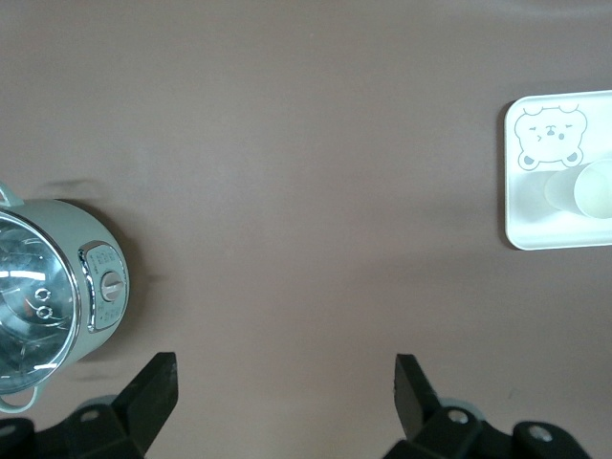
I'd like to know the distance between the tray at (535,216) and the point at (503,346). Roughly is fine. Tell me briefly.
It comes to 21 centimeters.

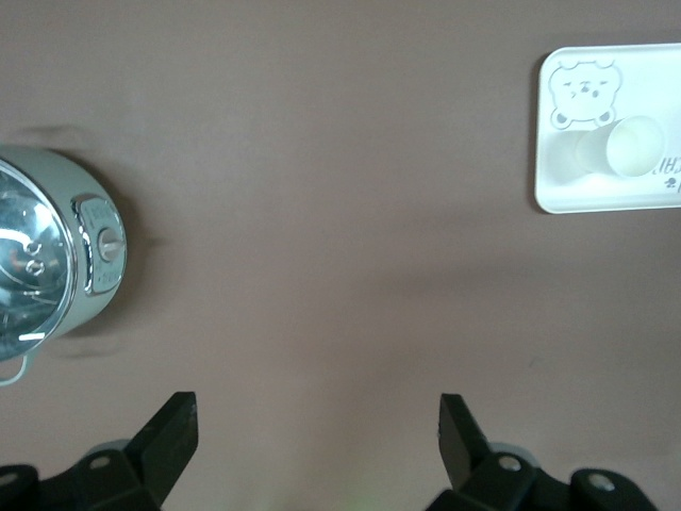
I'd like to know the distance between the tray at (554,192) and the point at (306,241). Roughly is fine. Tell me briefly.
It comes to 36 centimeters.

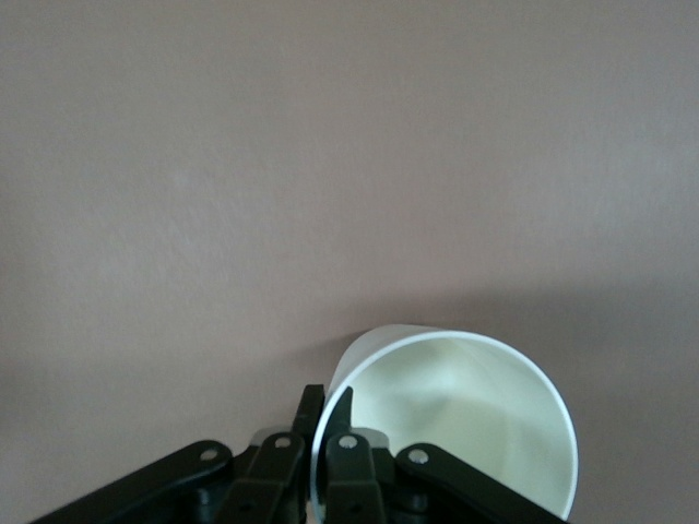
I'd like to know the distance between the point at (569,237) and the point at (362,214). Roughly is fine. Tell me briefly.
It comes to 10 centimeters.

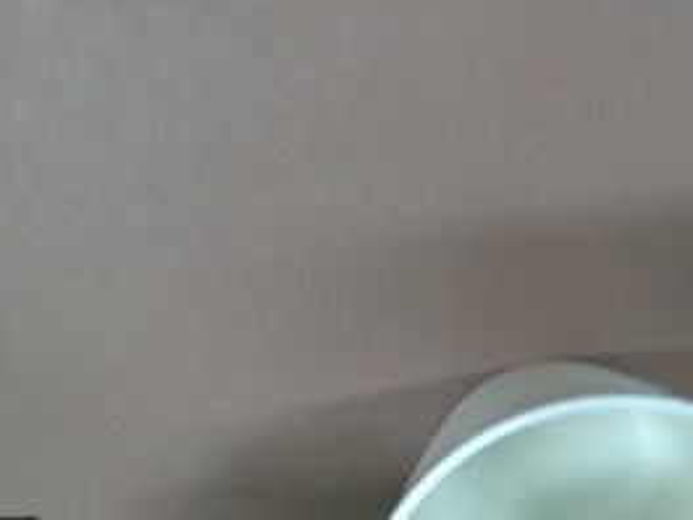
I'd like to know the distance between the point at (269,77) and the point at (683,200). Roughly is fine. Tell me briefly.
It comes to 10 centimeters.

